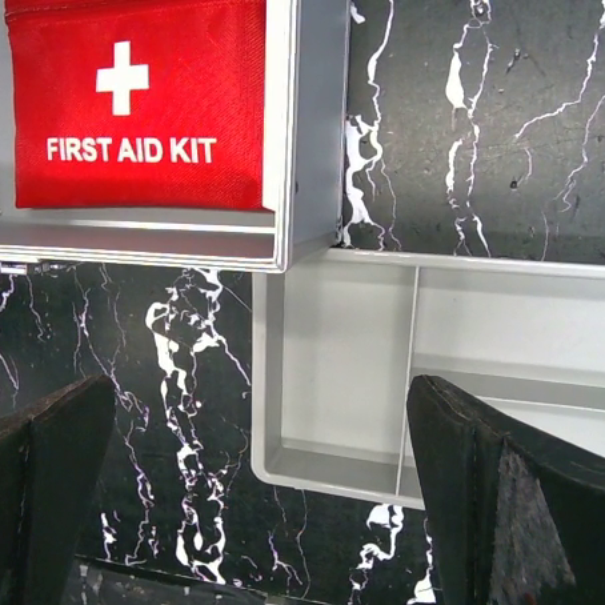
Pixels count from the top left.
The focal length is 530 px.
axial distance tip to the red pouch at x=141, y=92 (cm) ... 19
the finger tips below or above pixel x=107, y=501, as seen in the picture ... above
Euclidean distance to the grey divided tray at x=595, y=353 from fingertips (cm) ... 22
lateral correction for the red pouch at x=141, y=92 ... left
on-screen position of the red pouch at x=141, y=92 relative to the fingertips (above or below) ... above
